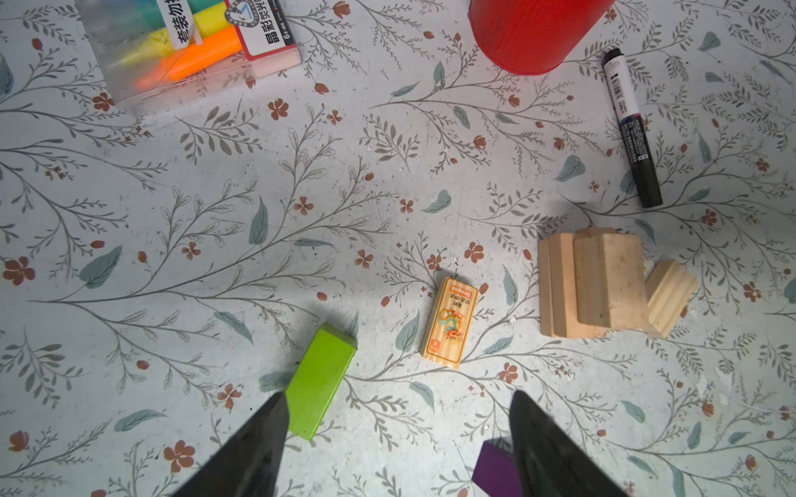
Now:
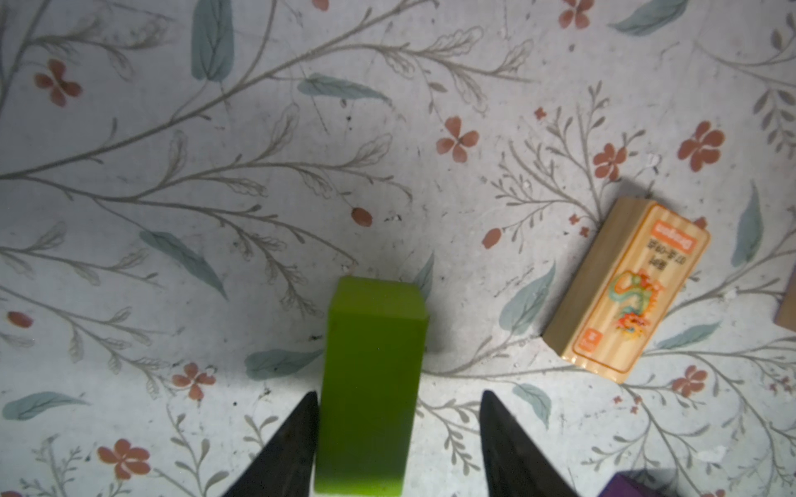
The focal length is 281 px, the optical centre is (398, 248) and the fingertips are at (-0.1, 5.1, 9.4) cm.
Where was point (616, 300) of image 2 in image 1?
[442, 323]
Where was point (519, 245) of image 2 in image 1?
[399, 303]
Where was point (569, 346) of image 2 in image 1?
[425, 350]
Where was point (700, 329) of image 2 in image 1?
[504, 341]
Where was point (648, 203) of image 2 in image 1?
[446, 278]
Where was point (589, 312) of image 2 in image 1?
[431, 331]
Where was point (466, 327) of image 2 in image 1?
[378, 350]
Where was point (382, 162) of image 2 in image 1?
[330, 271]
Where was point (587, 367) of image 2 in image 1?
[440, 363]
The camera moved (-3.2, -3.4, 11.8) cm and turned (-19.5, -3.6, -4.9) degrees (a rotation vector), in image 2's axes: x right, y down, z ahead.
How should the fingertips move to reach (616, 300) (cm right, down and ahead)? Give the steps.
Match in image 1: (442, 323)
Lens distortion: small
Corrected for the turn = (442, 323) rotated by (19.5, 3.6, 4.9) degrees = (456, 230)
Parallax in x = 456 - 616 = -160 px
Pixels from centre = 456 - 398 = 58 px
Depth = (focal length × move right - pixels from centre × move ahead) / parallax = (281 × (-3.2) - 58 × 11.8) / (-160) = (-899.2 - 684.4) / (-160) = -1583.6 / (-160) = 9.9 cm
Right of the camera = (x - centre x) × depth / focal length = (616 - 398) × 9.9 / 281 = 7.7 cm
Down from the camera = (y - centre y) × depth / focal length = (300 - 248) × 9.9 / 281 = 1.8 cm
Offset = (right, down, depth) - fingertips = (7.7, 1.8, 9.9) - (-0.1, 5.1, 9.4) = (7.8, -3.3, 0.5) cm
If I closed now, would that point be between the fingertips? no
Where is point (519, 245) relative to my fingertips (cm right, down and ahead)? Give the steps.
Match in image 1: (399, 303)
Lens distortion: small
Corrected for the turn = (399, 303) rotated by (19.5, 3.6, 4.9) degrees = (416, 207)
Parallax in x = 416 - 519 = -103 px
Pixels from centre = 416 - 398 = 18 px
Depth = (focal length × move right - pixels from centre × move ahead) / parallax = (281 × (-3.2) - 18 × 11.8) / (-103) = (-899.2 - 212.4) / (-103) = -1111.6 / (-103) = 10.8 cm
Right of the camera = (x - centre x) × depth / focal length = (519 - 398) × 10.8 / 281 = 4.7 cm
Down from the camera = (y - centre y) × depth / focal length = (245 - 248) × 10.8 / 281 = -0.1 cm
Offset = (right, down, depth) - fingertips = (4.7, -0.1, 10.8) - (-0.1, 5.1, 9.4) = (4.8, -5.2, 1.4) cm
If I closed now, would that point be between the fingertips? no
